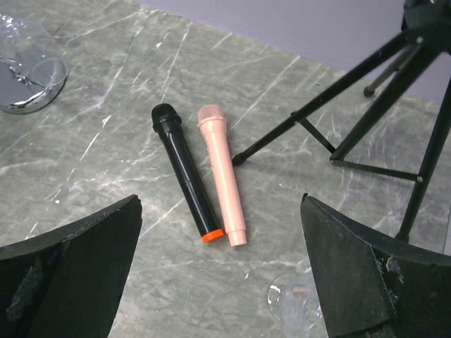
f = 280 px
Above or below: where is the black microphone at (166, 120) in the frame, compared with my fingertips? above
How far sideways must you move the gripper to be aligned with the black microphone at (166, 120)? 10.2 centimetres left
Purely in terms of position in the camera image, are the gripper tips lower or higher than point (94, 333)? higher
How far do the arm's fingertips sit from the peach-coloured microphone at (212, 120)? 31.8 centimetres
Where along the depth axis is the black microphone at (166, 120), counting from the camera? 45.3 centimetres
